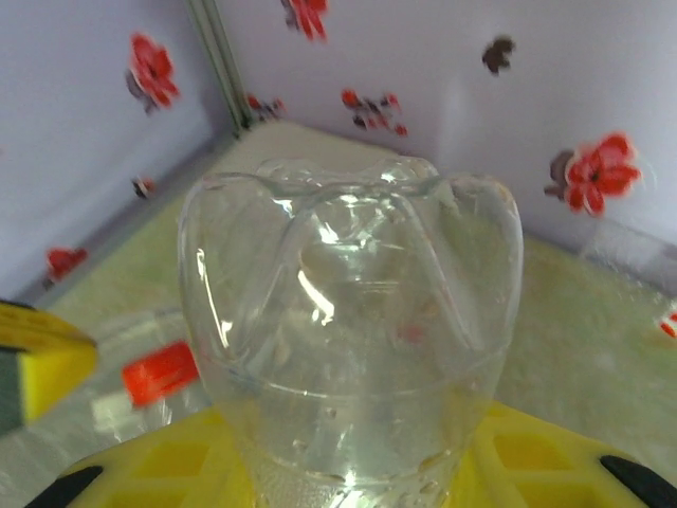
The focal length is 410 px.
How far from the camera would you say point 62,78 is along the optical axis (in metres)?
0.55

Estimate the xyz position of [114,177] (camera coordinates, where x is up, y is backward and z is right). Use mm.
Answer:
(127, -673, -374)

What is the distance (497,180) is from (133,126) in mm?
567

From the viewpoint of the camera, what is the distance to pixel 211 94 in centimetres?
74.9

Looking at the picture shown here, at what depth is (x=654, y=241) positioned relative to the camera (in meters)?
0.47

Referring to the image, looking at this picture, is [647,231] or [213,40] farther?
[213,40]

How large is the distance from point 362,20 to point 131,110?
0.39 m

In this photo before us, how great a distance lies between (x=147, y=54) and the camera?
625 mm

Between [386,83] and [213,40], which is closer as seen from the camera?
[386,83]

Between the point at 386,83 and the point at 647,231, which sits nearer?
the point at 647,231

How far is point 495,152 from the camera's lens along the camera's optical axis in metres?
0.53

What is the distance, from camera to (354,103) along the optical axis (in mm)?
615

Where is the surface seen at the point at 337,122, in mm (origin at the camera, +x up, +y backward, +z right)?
(214, -667, -6)

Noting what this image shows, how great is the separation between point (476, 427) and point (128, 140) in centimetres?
72.9

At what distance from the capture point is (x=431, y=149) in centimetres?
58.8

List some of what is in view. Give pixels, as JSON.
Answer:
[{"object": "clear bottle", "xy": [349, 318]}]

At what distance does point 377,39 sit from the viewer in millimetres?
514

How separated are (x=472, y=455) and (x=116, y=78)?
710mm
